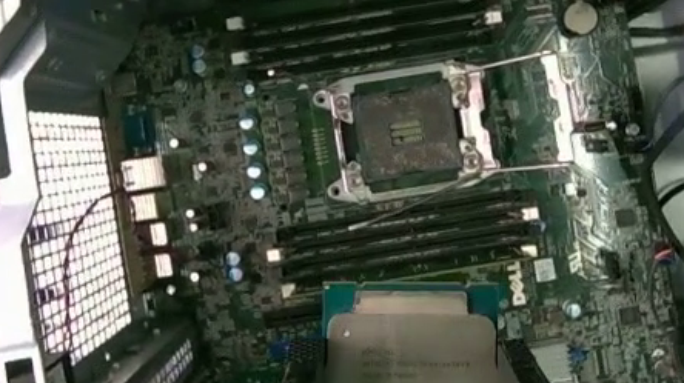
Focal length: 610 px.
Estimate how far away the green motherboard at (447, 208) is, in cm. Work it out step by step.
Real size ≈ 27.8 cm
Edge pixels: (169, 234), (634, 192)
Size in the image = √((634 − 169)² + (234 − 192)²) = 467 px
Depth = focal length × real size / size in the image = 610 × 27.8 / 467 = 36.3 cm
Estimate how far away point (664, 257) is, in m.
0.348
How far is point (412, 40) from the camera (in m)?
0.366
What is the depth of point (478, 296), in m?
0.163
